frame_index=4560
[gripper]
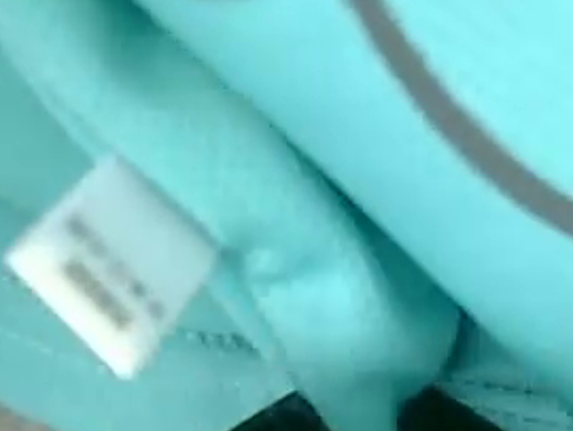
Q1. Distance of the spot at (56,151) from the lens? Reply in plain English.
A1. 11.0 cm, roughly.

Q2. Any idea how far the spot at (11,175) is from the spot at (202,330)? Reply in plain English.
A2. I'd say 2.8 cm.

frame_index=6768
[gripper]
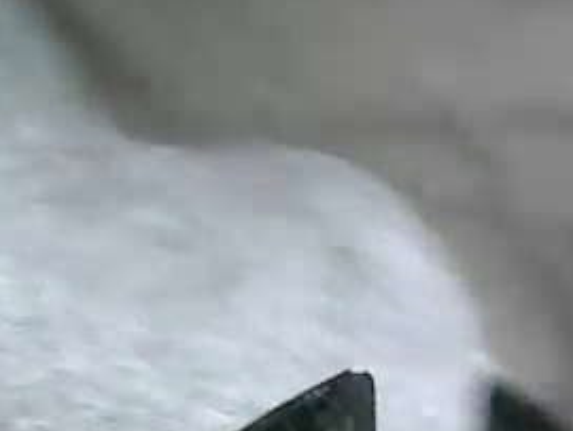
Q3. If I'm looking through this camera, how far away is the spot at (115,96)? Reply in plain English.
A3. Somewhere near 18.4 cm.

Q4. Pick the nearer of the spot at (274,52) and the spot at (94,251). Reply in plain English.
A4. The spot at (274,52) is closer to the camera.

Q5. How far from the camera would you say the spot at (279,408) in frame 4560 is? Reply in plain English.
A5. Depth: 11.8 cm.

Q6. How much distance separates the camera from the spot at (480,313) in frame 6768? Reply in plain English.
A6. Close to 19.1 cm.

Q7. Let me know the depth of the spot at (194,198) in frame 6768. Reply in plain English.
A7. 19.2 cm from the camera.

